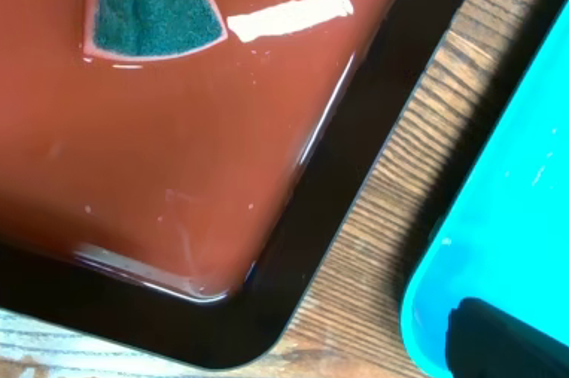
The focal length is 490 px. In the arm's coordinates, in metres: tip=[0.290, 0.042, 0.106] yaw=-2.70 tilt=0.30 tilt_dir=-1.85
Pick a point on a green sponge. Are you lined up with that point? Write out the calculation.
Green sponge: pixel (155, 18)
Where the gripper would land: (158, 167)
Gap right in the image ≈ -0.003 m
Gap up in the image ≈ 0.060 m
Image right, in the arm's axes = (cos(yaw), sin(yaw)) = (cos(-2.70), sin(-2.70)) = (-0.904, -0.427)
Image up, in the arm's axes = (-sin(yaw), cos(yaw)) = (0.427, -0.904)
Move = gap right × image right + gap up × image up = -0.003 × (-0.904, -0.427) + 0.060 × (0.427, -0.904) = (0.028, -0.053) m
Target = tip + move = (0.290, 0.042) + (0.028, -0.053) = (0.318, -0.011) m
Length of the move = √(0.028² + (-0.053)²) = 0.060 m
Lined up (within 0.02 m)? 0.060 ≥ 0.02, so no
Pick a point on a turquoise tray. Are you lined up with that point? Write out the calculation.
Turquoise tray: pixel (562, 241)
Where the gripper would land: (158, 167)
Gap right in the image ≈ 0.214 m
Gap up in the image ≈ -0.050 m
Image right, in the arm's axes = (cos(yaw), sin(yaw)) = (cos(-2.70), sin(-2.70)) = (-0.904, -0.427)
Image up, in the arm's axes = (-sin(yaw), cos(yaw)) = (0.427, -0.904)
Move = gap right × image right + gap up × image up = 0.214 × (-0.904, -0.427) + (-0.050) × (0.427, -0.904) = (-0.215, -0.046) m
Target = tip + move = (0.290, 0.042) + (-0.215, -0.046) = (0.075, -0.004) m
Length of the move = √((-0.215)² + (-0.046)²) = 0.220 m
Lined up (within 0.02 m)? 0.220 ≥ 0.02, so no
